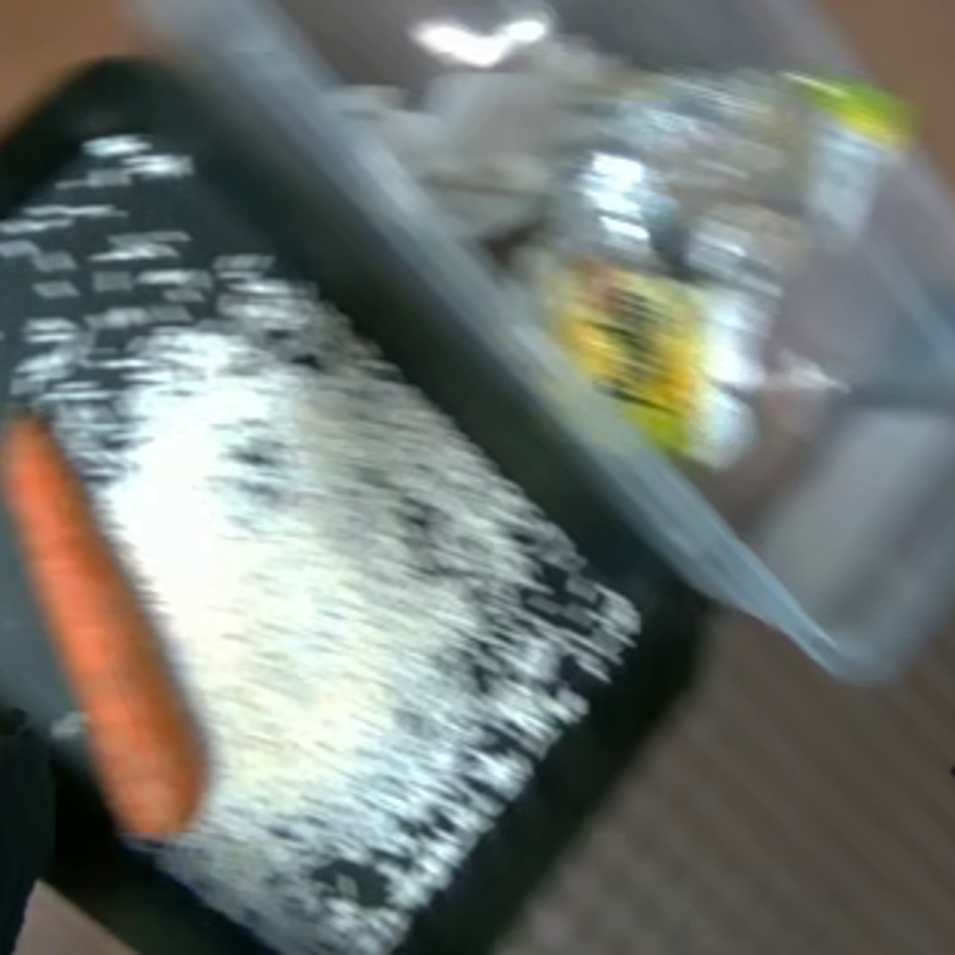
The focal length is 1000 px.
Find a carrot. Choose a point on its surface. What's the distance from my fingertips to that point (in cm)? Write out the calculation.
Where the fingertips would meet: pixel (491, 758), depth ≈ 9.5 cm
Carrot: pixel (144, 742), depth ≈ 28.5 cm
Forward = object depth - fingertip depth = 28.5 - 9.5 = 19.0 cm
Right of the fingertips ≈ -10.2 cm
Down from the fingertips ≈ 6.3 cm
Distance = √(forward² + right² + down²) = √(19.0² + (-10.2)² + 6.3²) = 22.5 cm
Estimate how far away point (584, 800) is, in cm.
35.6
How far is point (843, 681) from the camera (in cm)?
40.1
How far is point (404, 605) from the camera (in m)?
0.338
